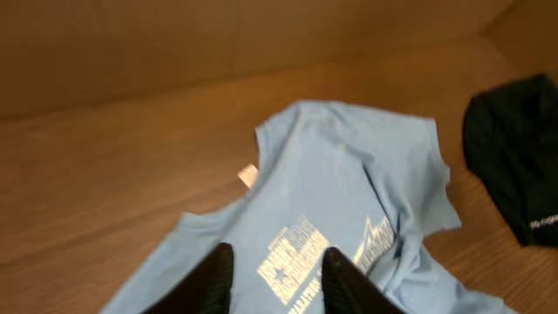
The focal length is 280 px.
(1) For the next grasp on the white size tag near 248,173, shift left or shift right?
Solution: left
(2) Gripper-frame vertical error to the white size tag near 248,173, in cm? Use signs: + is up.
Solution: -11.0
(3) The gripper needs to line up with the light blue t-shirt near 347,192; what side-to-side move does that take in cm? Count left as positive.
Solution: -9.5
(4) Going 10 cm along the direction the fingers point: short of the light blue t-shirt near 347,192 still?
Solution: yes
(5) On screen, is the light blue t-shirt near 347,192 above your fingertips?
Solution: yes
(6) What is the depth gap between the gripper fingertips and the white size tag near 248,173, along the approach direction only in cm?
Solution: 25.6
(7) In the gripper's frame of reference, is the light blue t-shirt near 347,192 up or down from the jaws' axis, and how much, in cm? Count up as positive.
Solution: -14.8
